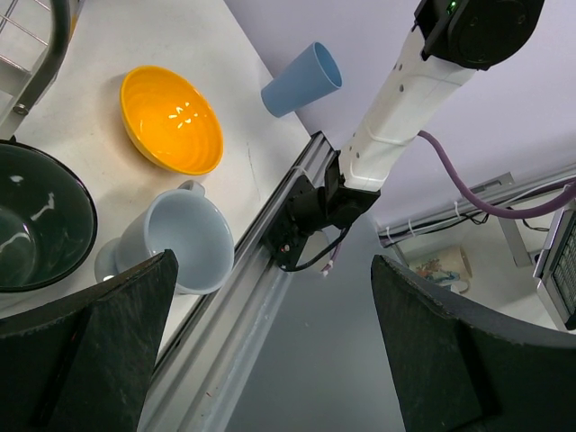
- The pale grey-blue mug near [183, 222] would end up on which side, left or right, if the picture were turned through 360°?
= left
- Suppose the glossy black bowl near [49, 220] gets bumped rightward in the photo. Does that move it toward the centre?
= yes
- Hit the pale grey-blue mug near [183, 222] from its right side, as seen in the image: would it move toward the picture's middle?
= no
